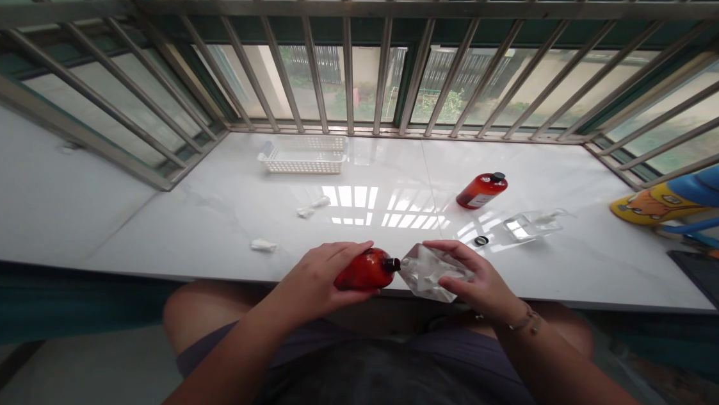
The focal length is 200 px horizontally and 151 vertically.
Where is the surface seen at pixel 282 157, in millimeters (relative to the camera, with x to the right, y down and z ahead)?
(-279, -218, 708)

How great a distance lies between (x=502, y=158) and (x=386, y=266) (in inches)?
33.86

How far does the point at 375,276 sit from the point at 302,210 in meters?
0.323

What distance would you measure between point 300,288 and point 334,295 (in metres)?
0.048

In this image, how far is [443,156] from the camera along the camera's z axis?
2.746 ft

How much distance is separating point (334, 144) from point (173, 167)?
0.530 metres

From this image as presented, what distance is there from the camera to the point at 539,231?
0.462 m

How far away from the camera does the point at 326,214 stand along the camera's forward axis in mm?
1592

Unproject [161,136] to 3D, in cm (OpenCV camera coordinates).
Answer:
(-128.9, -56.8, 125.2)

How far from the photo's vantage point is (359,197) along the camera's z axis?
1258 mm

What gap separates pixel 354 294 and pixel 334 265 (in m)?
0.063

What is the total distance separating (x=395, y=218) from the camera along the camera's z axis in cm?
210.0

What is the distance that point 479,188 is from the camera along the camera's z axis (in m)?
0.480

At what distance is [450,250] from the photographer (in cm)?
30.9

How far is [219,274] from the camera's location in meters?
0.474

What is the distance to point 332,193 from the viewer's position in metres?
1.333

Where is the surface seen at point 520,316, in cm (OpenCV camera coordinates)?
(20.5, 19.0, 26.1)
